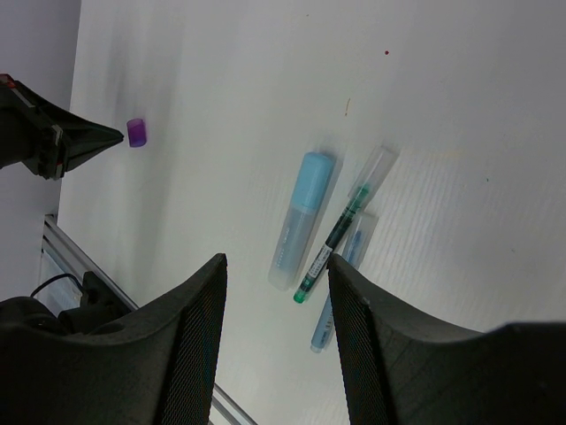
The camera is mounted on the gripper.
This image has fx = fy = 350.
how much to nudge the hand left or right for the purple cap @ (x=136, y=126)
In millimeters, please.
Best guess: 175 mm left.
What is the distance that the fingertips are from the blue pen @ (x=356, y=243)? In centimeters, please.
About 12.1 cm.
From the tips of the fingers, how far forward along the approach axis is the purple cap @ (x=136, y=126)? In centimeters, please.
The purple cap @ (x=136, y=126) is 27.9 cm ahead.
